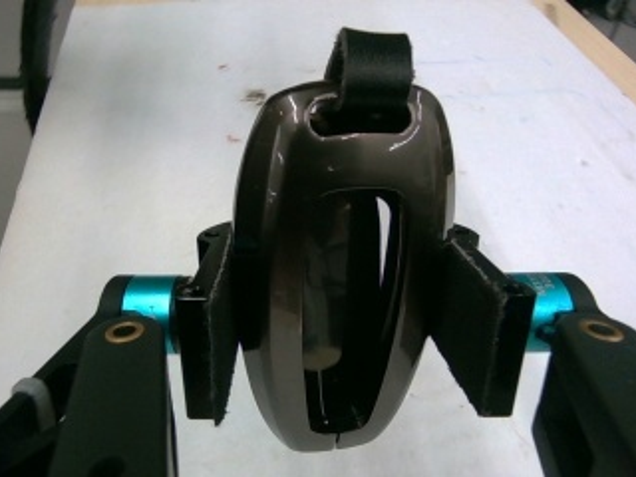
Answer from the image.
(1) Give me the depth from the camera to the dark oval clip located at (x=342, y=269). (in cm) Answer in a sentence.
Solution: Seen from the camera, the dark oval clip located at (x=342, y=269) lies at a depth of 9.0 cm.
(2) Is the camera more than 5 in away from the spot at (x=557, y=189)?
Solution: Yes
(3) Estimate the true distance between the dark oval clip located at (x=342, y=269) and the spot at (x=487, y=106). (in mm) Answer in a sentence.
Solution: The straight-line distance between the dark oval clip located at (x=342, y=269) and the spot at (x=487, y=106) is 348 mm.
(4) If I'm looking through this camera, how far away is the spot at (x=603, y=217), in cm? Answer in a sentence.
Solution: Relative to the camera, the spot at (x=603, y=217) sits at a depth of 31.3 cm.
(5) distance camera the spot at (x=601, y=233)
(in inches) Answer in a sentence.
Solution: The range from the camera to the spot at (x=601, y=233) is 11.9 in.
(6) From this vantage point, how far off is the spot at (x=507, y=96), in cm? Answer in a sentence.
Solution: Along the camera's viewing axis, the spot at (x=507, y=96) is 39.7 cm out.
